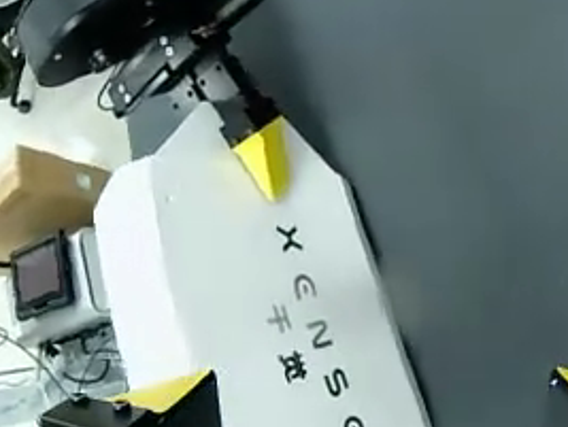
In the depth comparison of point (45, 217) and point (58, 141), the closer one is point (45, 217).
Point (37, 156) is at a depth of 1.141 meters.
Weighing point (273, 173) against point (37, 52) for camera distance, the nearer is point (37, 52).
The depth at point (241, 294) is 0.203 meters.
Looking through the camera, point (522, 156) is about 0.278 meters away.
